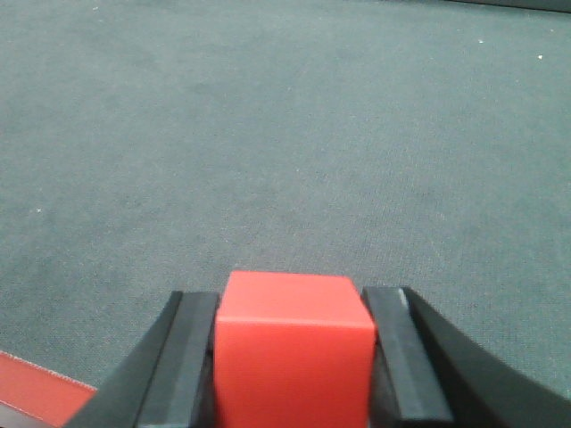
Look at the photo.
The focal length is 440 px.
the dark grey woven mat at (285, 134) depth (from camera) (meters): 0.553
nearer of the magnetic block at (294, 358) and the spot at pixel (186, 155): magnetic block at (294, 358)
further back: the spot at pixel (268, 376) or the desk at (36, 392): desk at (36, 392)
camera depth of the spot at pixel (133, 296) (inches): 14.9
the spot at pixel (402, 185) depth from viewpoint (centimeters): 47.6
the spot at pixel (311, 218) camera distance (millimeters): 442
